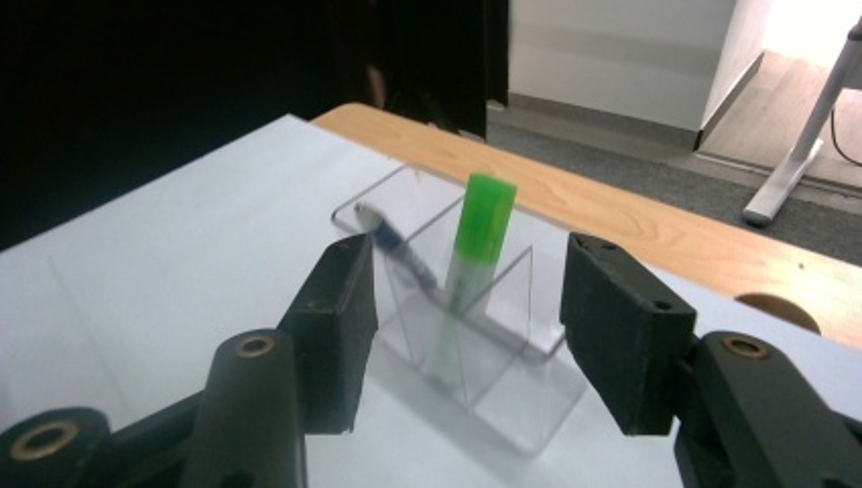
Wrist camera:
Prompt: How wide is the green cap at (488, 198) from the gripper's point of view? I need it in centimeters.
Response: about 2.2 cm

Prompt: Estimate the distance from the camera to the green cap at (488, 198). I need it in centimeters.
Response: about 20.8 cm

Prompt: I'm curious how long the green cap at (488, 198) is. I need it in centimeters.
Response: about 3.9 cm

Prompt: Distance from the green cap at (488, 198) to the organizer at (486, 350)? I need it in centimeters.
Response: about 7.0 cm

